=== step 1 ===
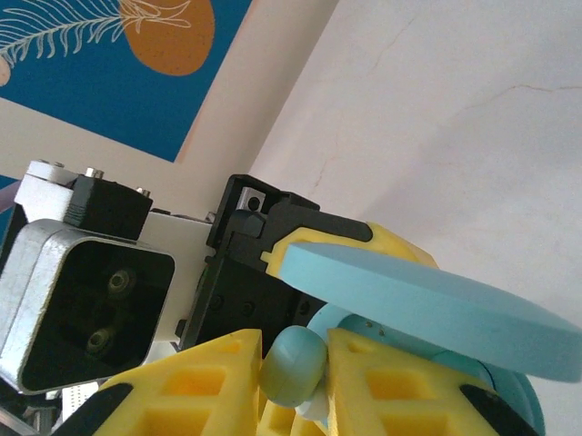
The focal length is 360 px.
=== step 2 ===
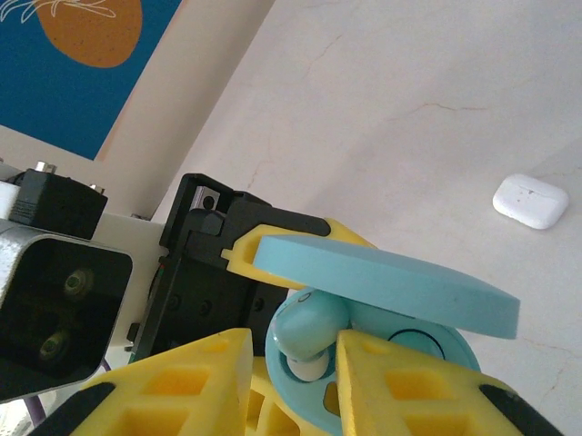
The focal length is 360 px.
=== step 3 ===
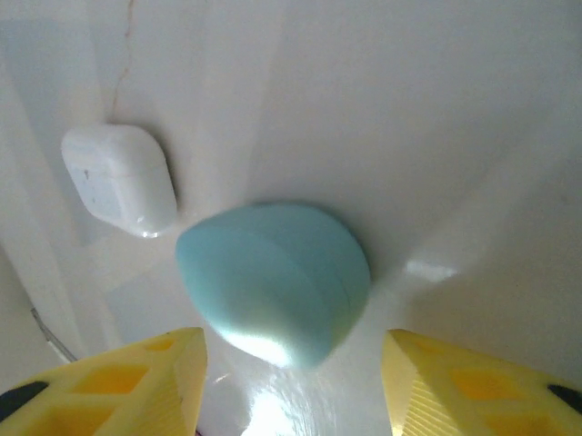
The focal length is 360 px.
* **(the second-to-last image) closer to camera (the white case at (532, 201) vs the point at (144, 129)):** white case at (532, 201)
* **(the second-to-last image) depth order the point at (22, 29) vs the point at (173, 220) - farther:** point at (22, 29)
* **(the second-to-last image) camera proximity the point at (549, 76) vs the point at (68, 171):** point at (549, 76)
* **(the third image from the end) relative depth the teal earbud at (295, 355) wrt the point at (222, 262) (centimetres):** -6.0
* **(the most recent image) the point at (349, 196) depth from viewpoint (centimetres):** 8.8
